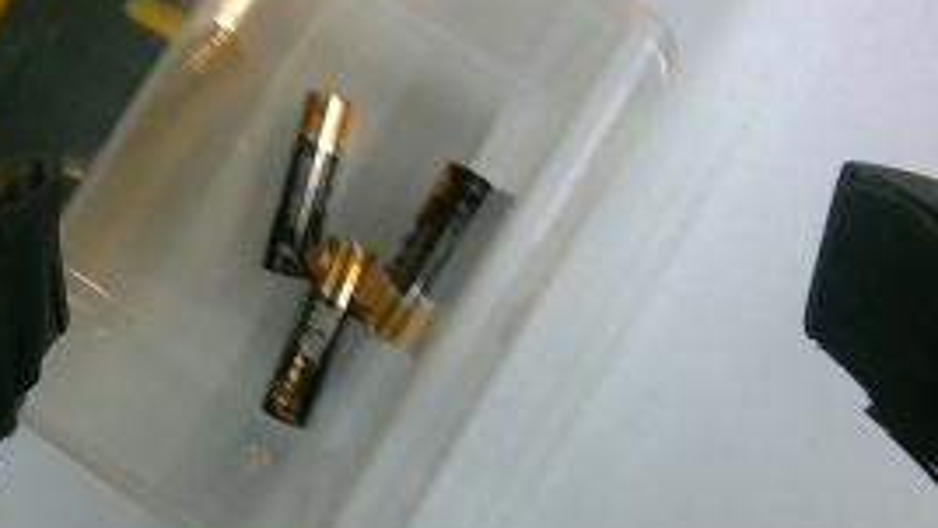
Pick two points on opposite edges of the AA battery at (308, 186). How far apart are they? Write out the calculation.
Real span: about 4.8 cm
Edge pixels: (286, 270), (334, 95)
Span in the image = sqrt((334 - 286)^2 + (270 - 95)^2) = 181 px
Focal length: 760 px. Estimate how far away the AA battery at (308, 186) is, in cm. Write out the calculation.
Distance = focal length * real span / span in the image = 760 * 4.8 / 181 = 20.2 cm
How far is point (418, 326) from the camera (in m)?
0.192
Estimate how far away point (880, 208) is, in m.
0.079
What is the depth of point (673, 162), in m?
0.224
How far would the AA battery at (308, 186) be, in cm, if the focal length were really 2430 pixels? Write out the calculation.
Distance = focal length * real span / span in the image = 2430 * 4.8 / 181 = 64.4 cm
